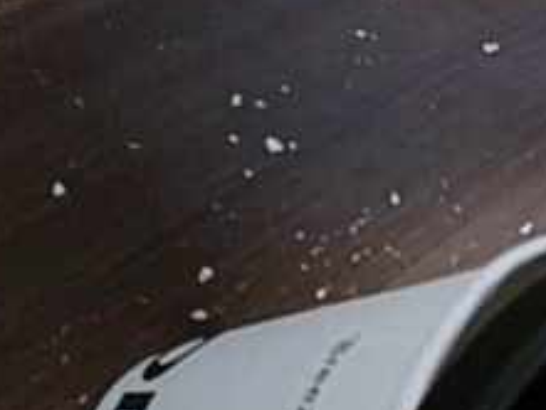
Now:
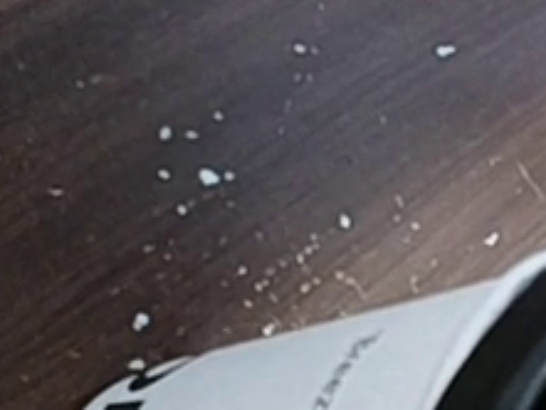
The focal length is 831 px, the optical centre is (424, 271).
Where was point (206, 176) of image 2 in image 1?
[271, 144]
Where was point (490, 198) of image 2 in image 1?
[526, 190]
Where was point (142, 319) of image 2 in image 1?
[206, 272]
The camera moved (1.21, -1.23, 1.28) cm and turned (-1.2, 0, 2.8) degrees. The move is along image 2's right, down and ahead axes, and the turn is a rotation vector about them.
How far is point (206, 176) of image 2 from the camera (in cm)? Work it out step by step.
In image 1: (271, 144)
Lens distortion: too large to triangulate
Estimated depth ~ 19.9 cm
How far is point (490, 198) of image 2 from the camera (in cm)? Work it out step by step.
In image 1: (526, 190)
Lens distortion: small
Without the rotation = (526, 190) rotated by (1.2, 0, -2.8) degrees = (522, 167)
Parallax in x = 522 - 490 = 32 px
Pixels from centre = 522 - 424 = 98 px
Depth = (focal length * move right - pixels from centre * move ahead) / parallax = (831 * 1.21 - 98 * 1.28) / 32 = (1005.51 - 125.44) / 32 = 880.07 / 32 = 27.5 cm
